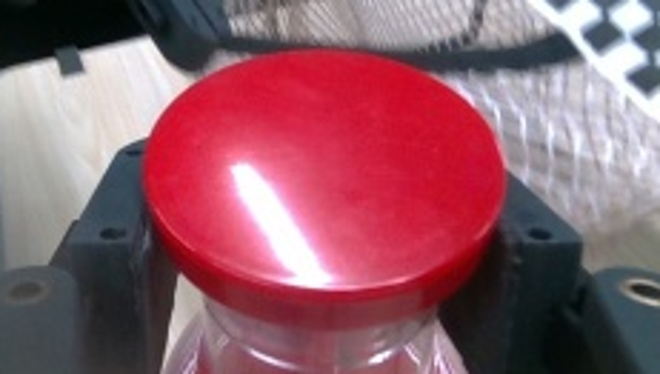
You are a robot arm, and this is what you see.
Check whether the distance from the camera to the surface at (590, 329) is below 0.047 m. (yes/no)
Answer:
no
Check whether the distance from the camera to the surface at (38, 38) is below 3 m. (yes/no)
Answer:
yes
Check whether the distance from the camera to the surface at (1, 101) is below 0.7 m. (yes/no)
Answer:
yes
